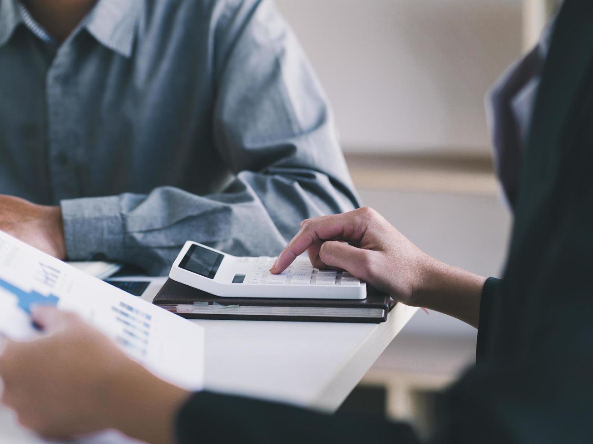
What is the longest measurement of the dark folder on desk, in inches? Number only.
9.2
Please tell me how long the white calculator is. Report lengths in inches. Number only.
7.8
Compute the norm of the vector from the dark folder on desk at (269, 308) to the white document with chart at (53, 281). Report lengths in inches. Number only.
9.1
